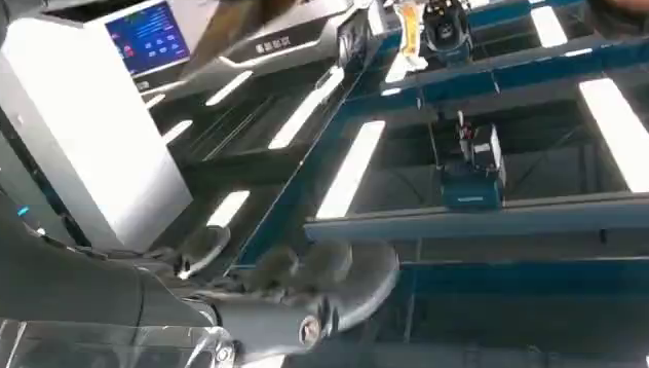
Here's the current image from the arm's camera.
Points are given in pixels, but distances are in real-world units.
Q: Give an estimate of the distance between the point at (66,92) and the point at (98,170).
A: Roughly 2.3 feet
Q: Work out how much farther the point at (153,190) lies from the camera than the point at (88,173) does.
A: Roughly 2.0 feet
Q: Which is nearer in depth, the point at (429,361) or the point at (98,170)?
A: The point at (429,361)
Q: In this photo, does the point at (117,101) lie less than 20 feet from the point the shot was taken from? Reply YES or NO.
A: YES
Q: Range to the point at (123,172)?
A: Roughly 12.7 feet
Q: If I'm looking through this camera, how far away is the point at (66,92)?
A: Roughly 11.3 feet
